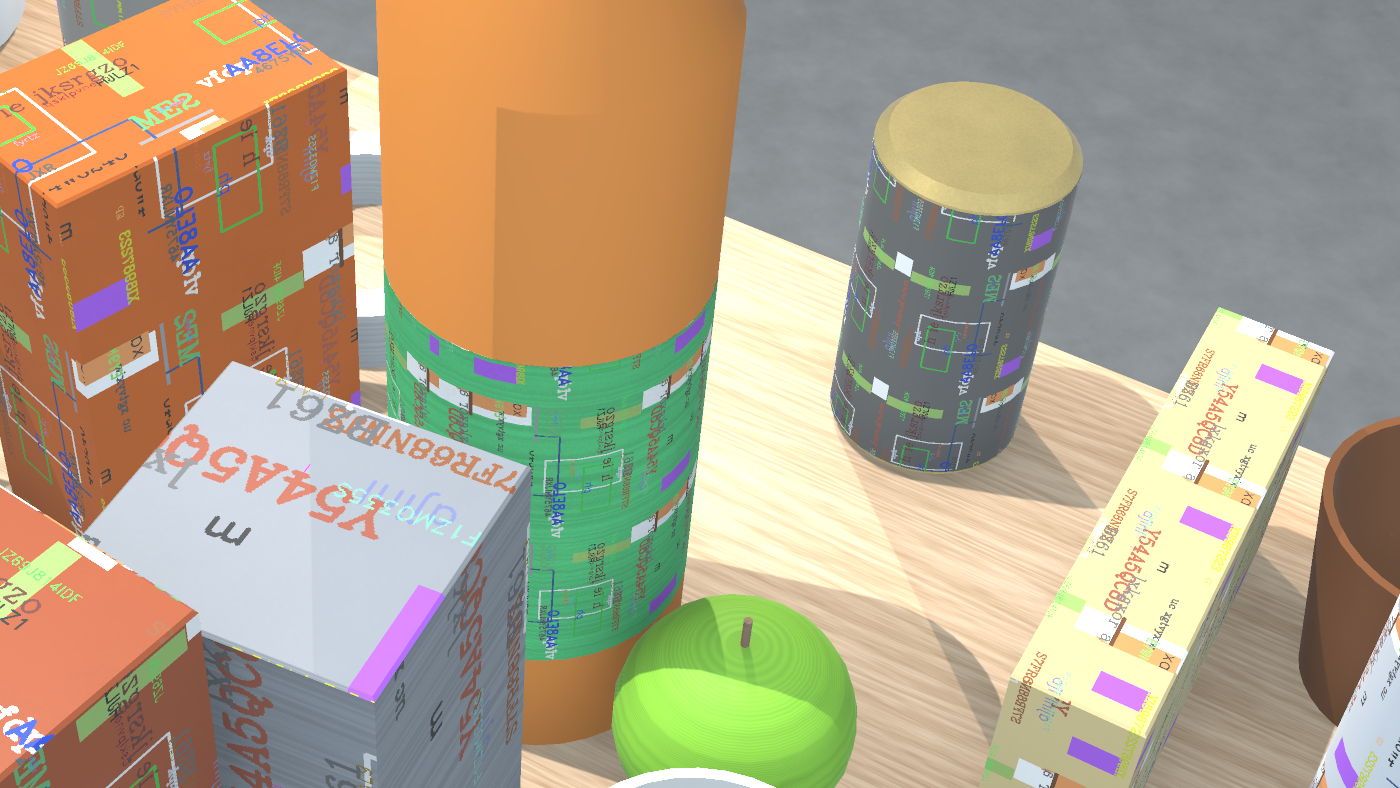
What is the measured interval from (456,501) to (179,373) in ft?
0.713

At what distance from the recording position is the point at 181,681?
39.3 centimetres

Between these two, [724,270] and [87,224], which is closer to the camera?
[87,224]

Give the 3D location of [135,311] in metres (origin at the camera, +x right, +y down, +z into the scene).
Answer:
(-0.158, -0.023, 0.601)

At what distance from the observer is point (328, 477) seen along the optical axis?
17.38 inches

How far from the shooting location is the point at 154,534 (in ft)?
1.400

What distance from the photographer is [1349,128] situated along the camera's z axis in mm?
2335

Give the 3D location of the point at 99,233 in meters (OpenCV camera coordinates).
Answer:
(-0.161, -0.043, 0.574)

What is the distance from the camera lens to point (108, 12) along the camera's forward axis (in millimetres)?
737

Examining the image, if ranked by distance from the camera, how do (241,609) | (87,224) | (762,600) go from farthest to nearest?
(762,600)
(87,224)
(241,609)

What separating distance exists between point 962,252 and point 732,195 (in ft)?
4.966

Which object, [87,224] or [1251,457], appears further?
[1251,457]

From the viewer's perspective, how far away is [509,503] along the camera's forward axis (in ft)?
1.451

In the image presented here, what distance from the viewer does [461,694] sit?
0.454m

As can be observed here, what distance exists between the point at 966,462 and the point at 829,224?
143.1 centimetres

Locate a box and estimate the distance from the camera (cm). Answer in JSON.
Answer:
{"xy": [165, 238], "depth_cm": 59.4}

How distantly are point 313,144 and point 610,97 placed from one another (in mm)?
166

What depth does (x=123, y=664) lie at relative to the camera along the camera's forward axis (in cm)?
37.7
